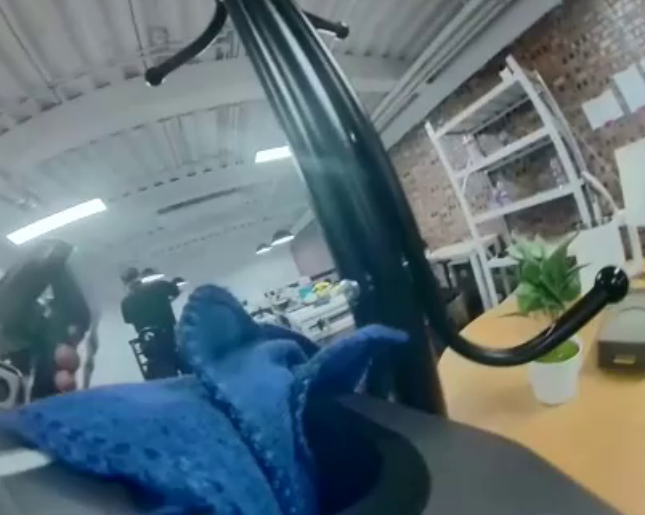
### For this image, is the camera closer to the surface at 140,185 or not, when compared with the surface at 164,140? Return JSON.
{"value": false}

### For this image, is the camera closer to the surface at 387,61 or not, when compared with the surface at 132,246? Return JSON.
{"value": true}

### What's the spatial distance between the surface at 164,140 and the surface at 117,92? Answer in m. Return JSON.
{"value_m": 0.97}

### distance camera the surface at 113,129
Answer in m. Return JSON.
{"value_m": 1.40}

